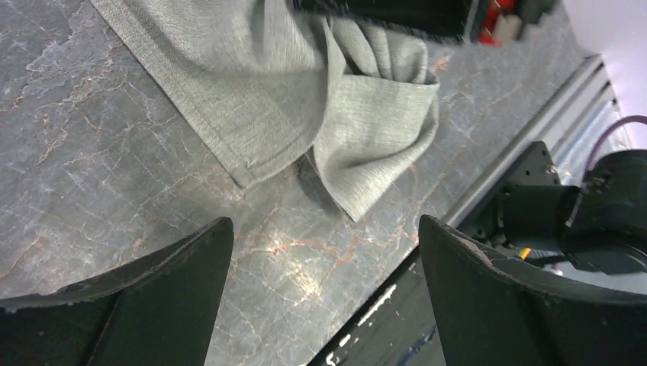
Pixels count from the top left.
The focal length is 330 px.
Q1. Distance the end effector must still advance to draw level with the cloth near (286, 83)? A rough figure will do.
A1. ~12 cm

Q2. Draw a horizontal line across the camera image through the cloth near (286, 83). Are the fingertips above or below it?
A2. below

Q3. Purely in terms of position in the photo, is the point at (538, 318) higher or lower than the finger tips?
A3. lower

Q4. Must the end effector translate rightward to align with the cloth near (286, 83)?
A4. no

